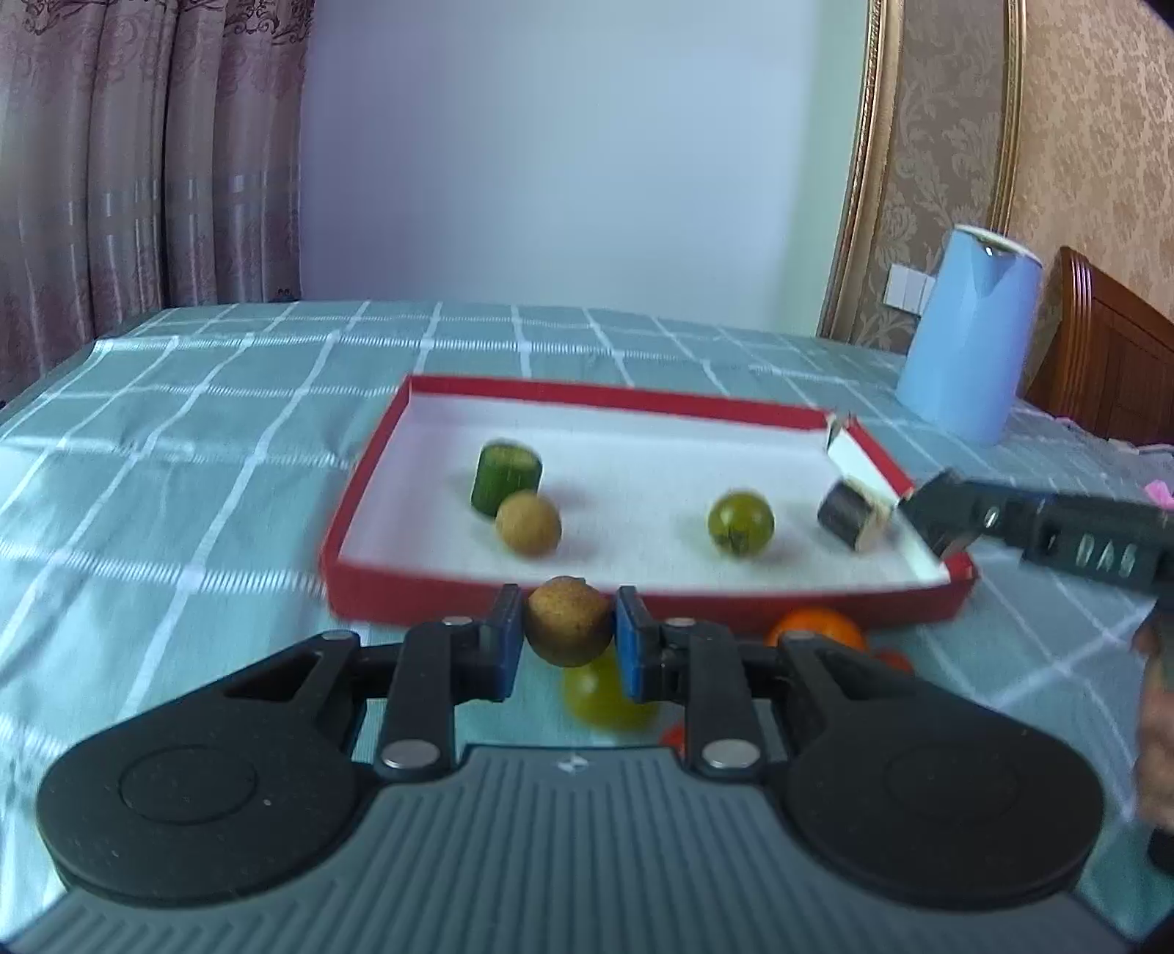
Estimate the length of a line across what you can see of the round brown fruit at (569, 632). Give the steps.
True size ~ 2.4 cm
Edge pixels: (569, 577), (569, 667)
Size in pixels = 667 - 577 = 90 px
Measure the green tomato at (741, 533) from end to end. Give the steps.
True size ~ 3.4 cm
Edge pixels: (741, 490), (741, 558)
Size in pixels = 558 - 490 = 68 px
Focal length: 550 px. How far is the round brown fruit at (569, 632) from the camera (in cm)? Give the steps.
Distance = focal length * true size / size in pixels = 550 * 2.4 / 90 = 14.7 cm
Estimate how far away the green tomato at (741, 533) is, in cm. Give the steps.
Distance = focal length * true size / size in pixels = 550 * 3.4 / 68 = 27.5 cm
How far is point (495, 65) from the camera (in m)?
0.909
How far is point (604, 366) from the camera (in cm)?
48.6
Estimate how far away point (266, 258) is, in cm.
108.8
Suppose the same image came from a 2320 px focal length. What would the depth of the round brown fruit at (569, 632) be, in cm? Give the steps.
Distance = focal length * true size / size in pixels = 2320 * 2.4 / 90 = 61.9 cm
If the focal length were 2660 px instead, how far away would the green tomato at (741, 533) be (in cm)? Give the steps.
Distance = focal length * true size / size in pixels = 2660 * 3.4 / 68 = 133.0 cm
